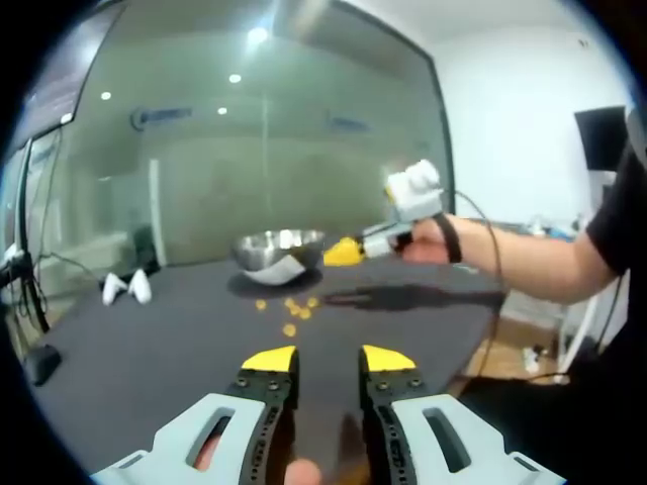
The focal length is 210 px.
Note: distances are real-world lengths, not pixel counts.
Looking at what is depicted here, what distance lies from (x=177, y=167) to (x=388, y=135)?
954 mm

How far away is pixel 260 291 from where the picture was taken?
14.99 inches

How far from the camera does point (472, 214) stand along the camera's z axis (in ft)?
3.914

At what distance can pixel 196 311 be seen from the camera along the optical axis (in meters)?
0.295

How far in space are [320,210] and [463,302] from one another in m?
0.659

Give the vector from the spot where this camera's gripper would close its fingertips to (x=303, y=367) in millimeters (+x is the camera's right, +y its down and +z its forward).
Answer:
(-24, 72, 66)

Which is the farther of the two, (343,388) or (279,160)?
(279,160)

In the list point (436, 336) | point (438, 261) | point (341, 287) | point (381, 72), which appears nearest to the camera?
point (436, 336)

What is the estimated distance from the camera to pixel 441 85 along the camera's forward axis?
108.3 centimetres

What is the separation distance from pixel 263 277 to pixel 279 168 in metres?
0.508

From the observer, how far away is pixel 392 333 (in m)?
0.237

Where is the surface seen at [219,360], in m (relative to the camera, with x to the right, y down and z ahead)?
(-0.122, 0.127, 0.190)

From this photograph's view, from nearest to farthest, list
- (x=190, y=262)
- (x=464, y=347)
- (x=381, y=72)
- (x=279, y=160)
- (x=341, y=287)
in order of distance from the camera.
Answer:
(x=464, y=347)
(x=341, y=287)
(x=190, y=262)
(x=279, y=160)
(x=381, y=72)

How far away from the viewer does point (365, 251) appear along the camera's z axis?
284 mm

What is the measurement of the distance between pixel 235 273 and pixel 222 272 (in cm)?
4.0

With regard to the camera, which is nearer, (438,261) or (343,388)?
(343,388)

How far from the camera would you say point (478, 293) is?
30.1 centimetres

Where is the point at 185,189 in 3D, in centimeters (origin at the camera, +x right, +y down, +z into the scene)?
(-47.9, -18.5, 57.5)

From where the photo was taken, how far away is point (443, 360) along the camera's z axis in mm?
176

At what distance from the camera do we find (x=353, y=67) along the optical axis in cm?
79.3

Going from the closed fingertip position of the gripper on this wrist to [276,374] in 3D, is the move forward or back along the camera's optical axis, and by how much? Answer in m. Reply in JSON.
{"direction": "back", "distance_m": 0.050}

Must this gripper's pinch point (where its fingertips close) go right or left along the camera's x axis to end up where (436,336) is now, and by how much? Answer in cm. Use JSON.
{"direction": "right", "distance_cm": 12.8}

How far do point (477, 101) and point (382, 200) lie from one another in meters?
1.029

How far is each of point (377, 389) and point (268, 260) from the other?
30.1 cm

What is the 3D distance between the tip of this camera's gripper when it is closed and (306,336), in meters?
0.136

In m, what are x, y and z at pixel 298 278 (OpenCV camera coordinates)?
(-0.067, 0.069, 0.446)

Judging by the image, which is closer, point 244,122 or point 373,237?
point 373,237
